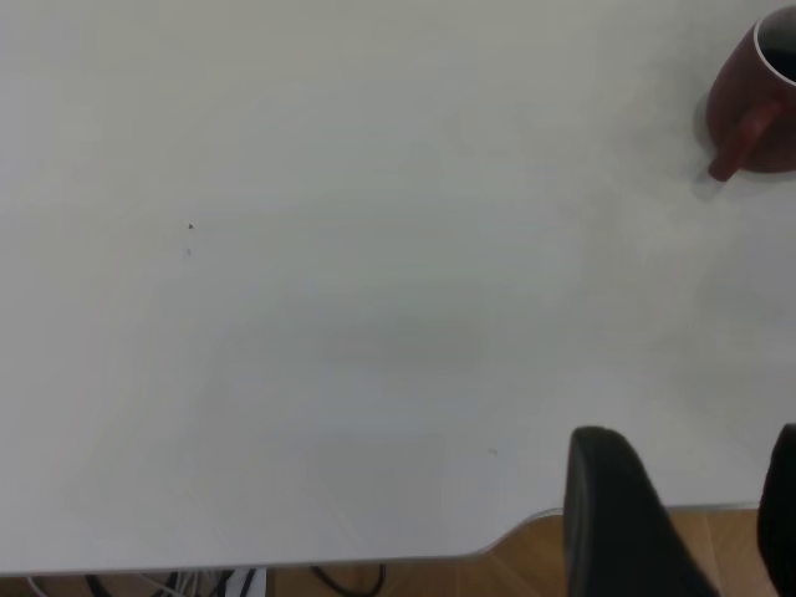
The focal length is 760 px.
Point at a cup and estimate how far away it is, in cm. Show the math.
Location: (751, 107)
Edge pixels: (750, 30), (750, 171)
Apparent size = 171 - 30 = 141 px
True size ≈ 10.2 cm
Depth = focal length × true size / apparent size = 760 × 10.2 / 141 = 55.0 cm
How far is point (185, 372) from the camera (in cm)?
50.3
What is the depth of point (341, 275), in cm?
53.4
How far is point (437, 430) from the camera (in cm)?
48.7
